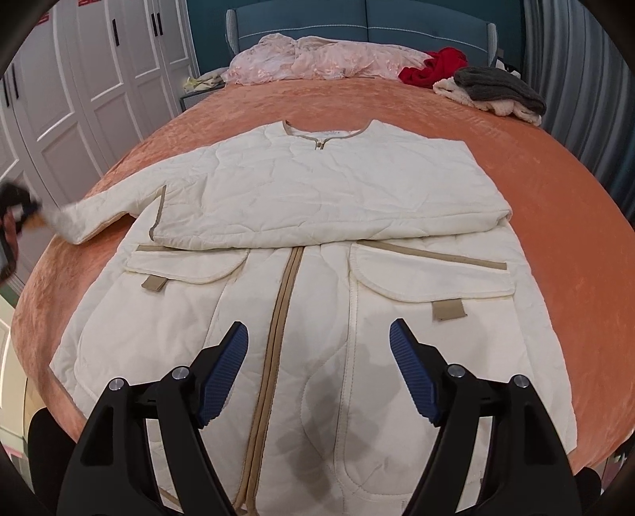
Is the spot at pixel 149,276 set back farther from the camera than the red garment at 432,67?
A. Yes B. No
B.
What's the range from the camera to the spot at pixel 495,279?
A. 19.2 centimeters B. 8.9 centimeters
A.
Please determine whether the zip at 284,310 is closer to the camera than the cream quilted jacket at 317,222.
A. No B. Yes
B.
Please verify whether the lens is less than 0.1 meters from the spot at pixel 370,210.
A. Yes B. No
B.
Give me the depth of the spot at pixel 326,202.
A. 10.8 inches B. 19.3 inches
A.
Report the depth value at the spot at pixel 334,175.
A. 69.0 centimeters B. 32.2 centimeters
B.
